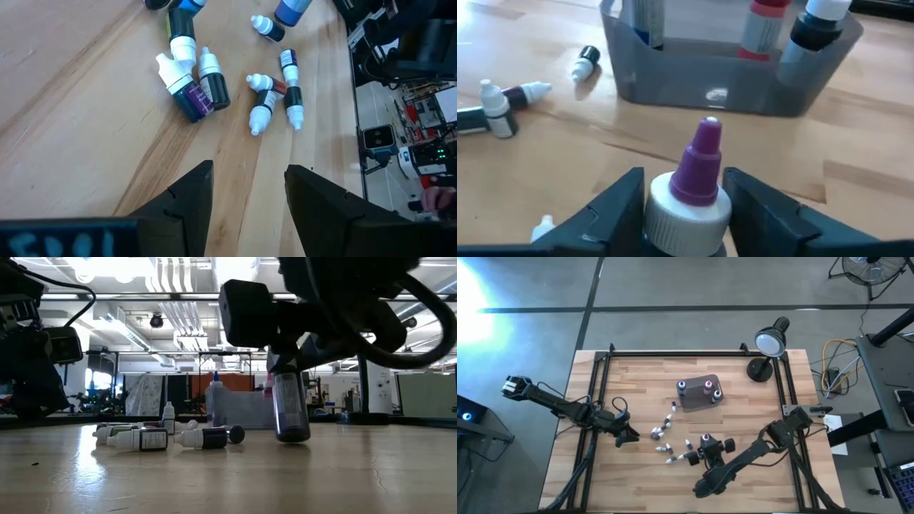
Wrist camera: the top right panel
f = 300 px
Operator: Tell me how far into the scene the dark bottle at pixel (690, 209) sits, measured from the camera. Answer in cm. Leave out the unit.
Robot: 9
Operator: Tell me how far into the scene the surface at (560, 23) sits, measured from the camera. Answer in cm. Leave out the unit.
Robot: 37
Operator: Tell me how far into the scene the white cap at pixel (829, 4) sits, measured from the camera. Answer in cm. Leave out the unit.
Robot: 22
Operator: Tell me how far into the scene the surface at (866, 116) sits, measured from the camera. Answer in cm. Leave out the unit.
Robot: 29
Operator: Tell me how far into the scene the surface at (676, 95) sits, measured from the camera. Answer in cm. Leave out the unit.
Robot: 26
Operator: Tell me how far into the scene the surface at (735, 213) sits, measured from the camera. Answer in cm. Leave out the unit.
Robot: 9
